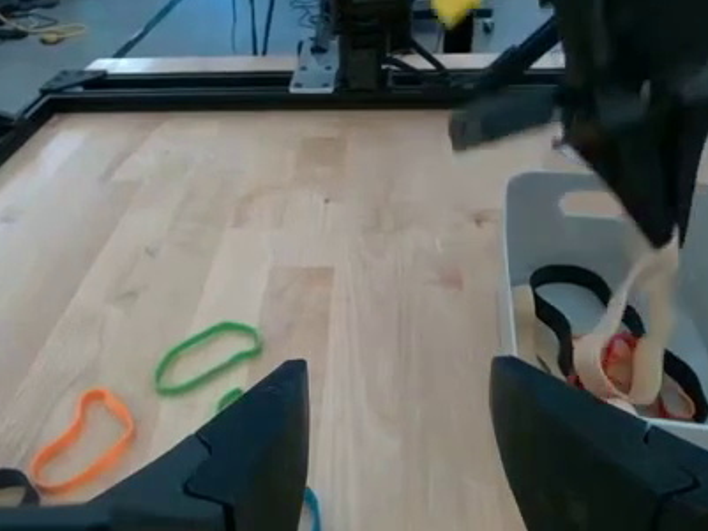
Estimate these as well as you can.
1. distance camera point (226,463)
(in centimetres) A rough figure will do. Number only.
7
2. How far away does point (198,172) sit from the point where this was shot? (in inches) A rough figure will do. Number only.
21
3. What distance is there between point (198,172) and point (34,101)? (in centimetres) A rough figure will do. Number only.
25
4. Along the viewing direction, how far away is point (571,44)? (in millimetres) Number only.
269
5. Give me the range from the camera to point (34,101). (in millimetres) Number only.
634
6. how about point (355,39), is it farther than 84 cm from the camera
no
